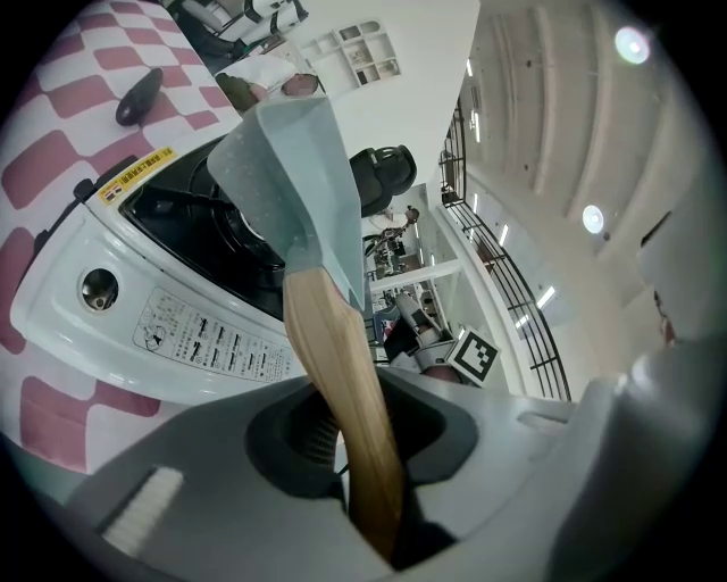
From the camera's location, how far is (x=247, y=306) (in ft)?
0.473

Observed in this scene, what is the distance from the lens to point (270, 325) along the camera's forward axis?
16.6 centimetres

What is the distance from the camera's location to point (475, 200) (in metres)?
6.146

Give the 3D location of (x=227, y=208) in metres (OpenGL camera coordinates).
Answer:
(-0.138, 0.085, -0.145)

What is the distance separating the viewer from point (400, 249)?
680.1 centimetres

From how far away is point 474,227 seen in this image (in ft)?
15.171

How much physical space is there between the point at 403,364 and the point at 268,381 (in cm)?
19.6

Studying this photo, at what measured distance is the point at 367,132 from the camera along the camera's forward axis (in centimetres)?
229.1

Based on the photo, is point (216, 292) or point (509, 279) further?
point (509, 279)

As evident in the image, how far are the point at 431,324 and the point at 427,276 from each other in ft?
13.782

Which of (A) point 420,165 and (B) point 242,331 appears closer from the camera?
(B) point 242,331

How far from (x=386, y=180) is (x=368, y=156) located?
8.44 inches

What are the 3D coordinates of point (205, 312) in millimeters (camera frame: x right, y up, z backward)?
(-113, -17, -101)

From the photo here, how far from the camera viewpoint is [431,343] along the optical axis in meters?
0.253

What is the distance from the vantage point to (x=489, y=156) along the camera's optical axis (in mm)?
4878

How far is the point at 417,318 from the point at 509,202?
24.497ft

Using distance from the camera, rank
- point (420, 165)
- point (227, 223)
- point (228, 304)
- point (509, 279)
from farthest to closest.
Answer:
point (509, 279), point (420, 165), point (227, 223), point (228, 304)
